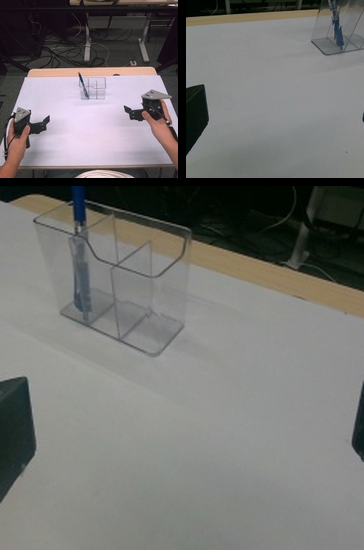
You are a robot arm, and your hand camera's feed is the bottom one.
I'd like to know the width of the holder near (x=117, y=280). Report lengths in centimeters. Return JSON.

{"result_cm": 13.2}

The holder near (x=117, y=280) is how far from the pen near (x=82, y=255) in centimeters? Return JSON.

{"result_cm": 3.6}

